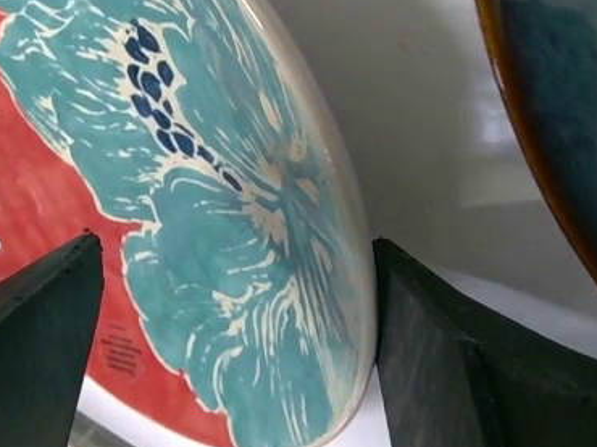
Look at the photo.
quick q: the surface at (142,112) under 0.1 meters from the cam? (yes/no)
no
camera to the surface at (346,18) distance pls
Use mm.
122 millimeters
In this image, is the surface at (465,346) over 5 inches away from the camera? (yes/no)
no
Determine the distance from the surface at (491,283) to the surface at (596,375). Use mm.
66 millimeters
